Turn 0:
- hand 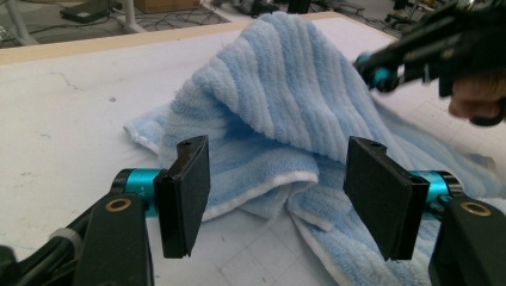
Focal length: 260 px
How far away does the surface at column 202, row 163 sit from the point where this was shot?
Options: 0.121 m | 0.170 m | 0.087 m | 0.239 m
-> 0.087 m
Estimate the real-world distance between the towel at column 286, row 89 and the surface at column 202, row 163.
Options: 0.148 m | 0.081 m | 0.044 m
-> 0.081 m
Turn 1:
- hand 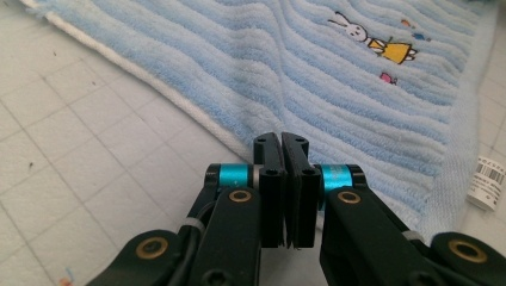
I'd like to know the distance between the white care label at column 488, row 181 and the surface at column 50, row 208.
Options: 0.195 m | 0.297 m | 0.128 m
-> 0.195 m
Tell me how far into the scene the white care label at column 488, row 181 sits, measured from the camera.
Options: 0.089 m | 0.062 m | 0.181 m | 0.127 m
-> 0.127 m
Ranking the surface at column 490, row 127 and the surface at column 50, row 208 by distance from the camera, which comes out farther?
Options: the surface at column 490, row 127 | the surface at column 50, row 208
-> the surface at column 490, row 127
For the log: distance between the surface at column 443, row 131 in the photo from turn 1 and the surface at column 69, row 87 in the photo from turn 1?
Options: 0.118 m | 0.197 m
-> 0.197 m
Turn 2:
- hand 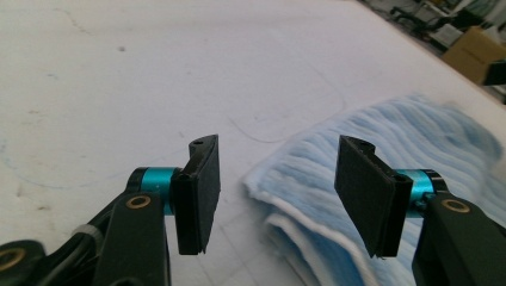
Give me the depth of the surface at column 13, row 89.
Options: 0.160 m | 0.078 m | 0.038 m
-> 0.160 m
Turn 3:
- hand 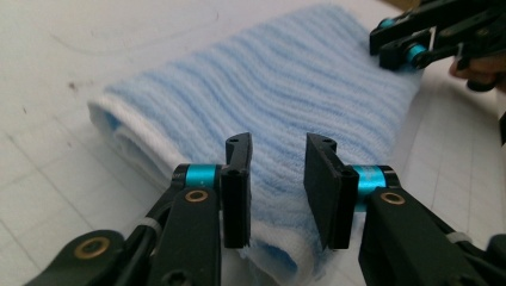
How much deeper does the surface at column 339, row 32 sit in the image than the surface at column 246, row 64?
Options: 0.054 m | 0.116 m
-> 0.054 m
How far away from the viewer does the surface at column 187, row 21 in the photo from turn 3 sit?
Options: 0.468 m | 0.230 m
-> 0.230 m
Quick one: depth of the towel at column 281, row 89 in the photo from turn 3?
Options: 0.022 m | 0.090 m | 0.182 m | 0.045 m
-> 0.182 m
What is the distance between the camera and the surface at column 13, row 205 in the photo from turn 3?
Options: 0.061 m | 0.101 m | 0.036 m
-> 0.101 m
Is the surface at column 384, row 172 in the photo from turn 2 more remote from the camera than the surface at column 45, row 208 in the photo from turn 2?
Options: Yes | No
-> No
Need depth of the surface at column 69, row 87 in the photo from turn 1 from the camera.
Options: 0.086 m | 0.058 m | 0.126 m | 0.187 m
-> 0.126 m
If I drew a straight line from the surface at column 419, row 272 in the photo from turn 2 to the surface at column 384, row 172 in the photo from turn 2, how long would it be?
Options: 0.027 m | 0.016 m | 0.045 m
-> 0.027 m
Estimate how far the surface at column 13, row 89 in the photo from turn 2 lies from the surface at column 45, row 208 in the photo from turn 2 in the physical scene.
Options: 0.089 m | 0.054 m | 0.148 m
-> 0.089 m
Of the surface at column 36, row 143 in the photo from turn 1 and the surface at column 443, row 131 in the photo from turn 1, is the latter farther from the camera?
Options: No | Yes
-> Yes
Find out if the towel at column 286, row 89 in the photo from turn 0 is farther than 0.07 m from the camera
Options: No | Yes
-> Yes
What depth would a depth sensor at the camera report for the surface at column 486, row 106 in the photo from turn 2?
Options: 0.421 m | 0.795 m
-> 0.421 m
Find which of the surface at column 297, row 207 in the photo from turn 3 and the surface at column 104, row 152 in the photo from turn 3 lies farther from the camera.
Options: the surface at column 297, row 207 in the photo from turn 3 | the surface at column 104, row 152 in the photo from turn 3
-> the surface at column 104, row 152 in the photo from turn 3
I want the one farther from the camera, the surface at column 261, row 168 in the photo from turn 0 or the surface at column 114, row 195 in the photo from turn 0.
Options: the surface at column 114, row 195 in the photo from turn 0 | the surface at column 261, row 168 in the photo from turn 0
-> the surface at column 261, row 168 in the photo from turn 0
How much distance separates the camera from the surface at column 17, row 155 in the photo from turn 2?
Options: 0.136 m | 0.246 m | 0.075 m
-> 0.136 m
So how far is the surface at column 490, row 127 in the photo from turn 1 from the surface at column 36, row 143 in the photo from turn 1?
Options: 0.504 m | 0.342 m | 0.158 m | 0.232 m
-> 0.232 m
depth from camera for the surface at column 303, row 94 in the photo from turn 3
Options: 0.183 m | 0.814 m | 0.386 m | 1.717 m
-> 0.183 m
